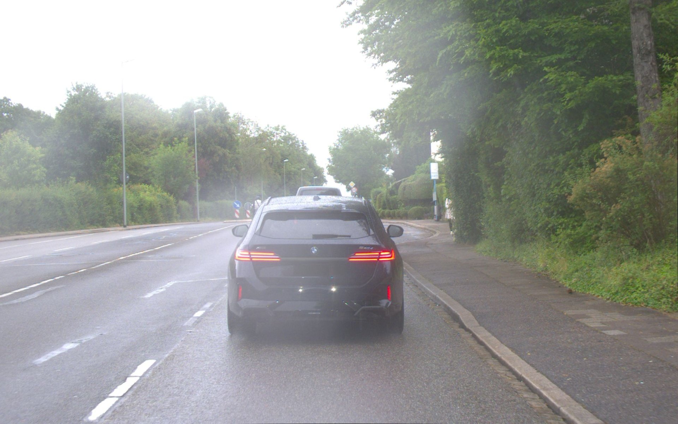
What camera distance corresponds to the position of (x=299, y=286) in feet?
38.6

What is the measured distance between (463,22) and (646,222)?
9.01 metres

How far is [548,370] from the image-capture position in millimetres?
10396

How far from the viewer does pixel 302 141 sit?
1182cm

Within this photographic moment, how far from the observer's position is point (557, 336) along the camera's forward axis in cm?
1246

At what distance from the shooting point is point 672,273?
15.2 m

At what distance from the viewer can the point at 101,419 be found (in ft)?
27.2

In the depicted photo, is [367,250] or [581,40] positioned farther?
[581,40]

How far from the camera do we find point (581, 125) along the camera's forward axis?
19.3 m

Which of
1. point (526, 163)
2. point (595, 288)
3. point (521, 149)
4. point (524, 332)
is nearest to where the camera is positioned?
point (524, 332)

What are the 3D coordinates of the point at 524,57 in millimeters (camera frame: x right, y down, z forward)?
(2943, -2336, 18913)

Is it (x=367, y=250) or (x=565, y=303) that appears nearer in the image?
(x=367, y=250)

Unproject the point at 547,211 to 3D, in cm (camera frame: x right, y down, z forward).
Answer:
(361, 7, 2077)

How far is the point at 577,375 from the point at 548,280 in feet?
31.5

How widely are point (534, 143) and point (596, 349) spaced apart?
1057 cm

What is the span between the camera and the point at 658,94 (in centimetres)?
1777

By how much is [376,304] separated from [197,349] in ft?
6.09

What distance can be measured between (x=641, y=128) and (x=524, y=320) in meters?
5.86

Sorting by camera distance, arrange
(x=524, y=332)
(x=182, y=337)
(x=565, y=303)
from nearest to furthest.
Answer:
(x=182, y=337), (x=524, y=332), (x=565, y=303)

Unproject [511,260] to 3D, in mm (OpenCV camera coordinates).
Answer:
(3541, 1062, 24546)

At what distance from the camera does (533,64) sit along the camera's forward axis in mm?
19252

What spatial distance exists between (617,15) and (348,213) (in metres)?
10.4

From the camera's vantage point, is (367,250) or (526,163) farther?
(526,163)
